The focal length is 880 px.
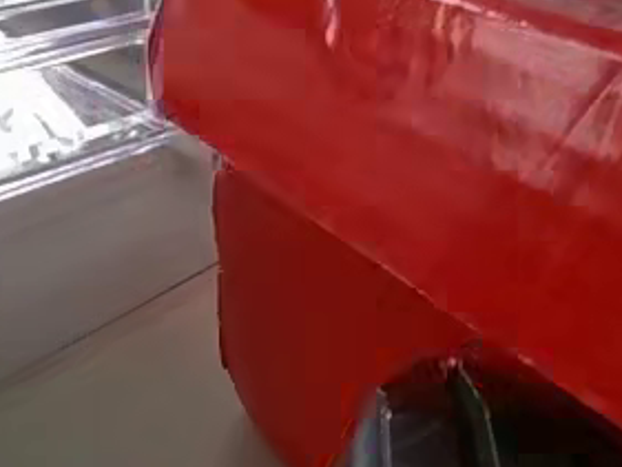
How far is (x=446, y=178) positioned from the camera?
0.08m

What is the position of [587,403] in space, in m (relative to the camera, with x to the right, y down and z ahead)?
(0.022, 0.014, 0.068)

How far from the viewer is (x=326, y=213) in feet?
0.30

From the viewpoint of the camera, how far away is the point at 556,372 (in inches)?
2.75

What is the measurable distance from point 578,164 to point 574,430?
0.080 ft

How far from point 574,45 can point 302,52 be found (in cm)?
3.3

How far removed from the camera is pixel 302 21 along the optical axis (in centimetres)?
9.3

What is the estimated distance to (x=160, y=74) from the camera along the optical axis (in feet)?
0.37

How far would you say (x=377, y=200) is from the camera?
0.278 ft

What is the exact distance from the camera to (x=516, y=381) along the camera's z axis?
8.3 cm

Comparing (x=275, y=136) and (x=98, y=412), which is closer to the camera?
(x=275, y=136)

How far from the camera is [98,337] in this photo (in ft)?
0.59

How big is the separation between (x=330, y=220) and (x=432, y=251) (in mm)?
14

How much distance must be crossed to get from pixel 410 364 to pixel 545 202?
25 millimetres

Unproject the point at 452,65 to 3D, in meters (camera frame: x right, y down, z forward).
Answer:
(0.012, -0.015, 0.078)

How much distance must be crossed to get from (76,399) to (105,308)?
0.096 feet

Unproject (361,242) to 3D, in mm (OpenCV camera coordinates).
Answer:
(5, 1, 87)

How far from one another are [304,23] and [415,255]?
0.03 metres

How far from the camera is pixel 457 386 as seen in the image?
8.3cm
